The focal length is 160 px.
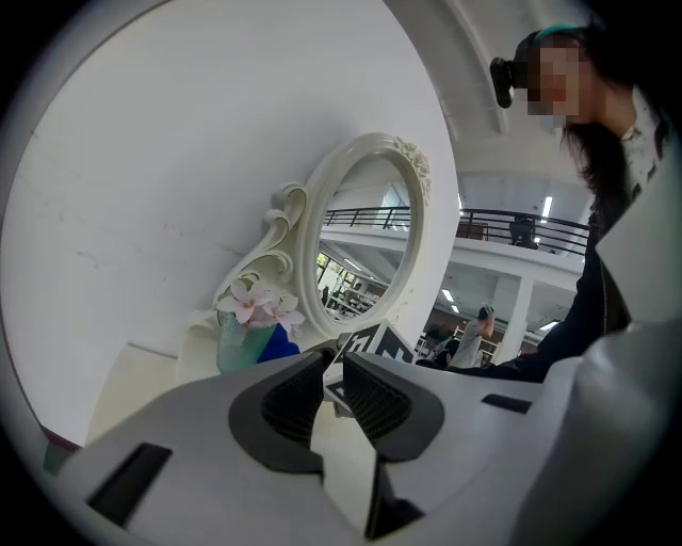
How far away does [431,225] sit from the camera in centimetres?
66.6

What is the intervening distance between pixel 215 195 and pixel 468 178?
17.578 ft

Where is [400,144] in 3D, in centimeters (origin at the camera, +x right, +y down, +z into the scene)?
(18.8, -39.1, 39.9)

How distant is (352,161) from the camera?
0.319 metres

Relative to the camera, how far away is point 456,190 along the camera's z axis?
3.185 feet

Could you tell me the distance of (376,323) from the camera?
175 mm

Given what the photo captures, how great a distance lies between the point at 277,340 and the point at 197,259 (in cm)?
20.6

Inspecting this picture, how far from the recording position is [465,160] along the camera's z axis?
2.966m

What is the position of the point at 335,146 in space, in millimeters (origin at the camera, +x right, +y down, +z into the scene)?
(-9, -300, 327)

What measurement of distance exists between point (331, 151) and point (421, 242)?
492 millimetres

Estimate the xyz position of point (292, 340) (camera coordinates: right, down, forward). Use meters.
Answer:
(-0.107, 0.159, 0.348)

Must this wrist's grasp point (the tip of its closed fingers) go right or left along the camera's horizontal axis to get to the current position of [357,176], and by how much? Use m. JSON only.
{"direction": "right", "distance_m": 0.041}

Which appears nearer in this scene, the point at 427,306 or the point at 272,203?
the point at 272,203

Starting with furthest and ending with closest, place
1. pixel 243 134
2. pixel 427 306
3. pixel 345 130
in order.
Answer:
pixel 427 306, pixel 345 130, pixel 243 134

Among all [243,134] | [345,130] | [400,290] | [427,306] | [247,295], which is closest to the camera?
[247,295]

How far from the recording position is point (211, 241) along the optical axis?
0.244 metres

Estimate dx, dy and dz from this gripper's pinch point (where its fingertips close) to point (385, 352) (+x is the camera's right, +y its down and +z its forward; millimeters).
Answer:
(38, 27, 37)

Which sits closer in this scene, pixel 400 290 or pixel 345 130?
pixel 345 130

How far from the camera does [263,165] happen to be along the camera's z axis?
0.866ft

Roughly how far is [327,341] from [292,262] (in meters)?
0.160

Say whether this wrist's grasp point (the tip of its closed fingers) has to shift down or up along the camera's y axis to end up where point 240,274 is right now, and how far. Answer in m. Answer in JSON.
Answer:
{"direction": "up", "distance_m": 0.049}

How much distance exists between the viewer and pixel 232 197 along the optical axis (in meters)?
0.248

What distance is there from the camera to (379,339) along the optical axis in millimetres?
153

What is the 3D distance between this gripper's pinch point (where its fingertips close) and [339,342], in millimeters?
106

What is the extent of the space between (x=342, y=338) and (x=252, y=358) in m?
0.146

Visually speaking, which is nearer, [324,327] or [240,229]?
[240,229]

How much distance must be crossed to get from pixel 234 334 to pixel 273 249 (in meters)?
0.154
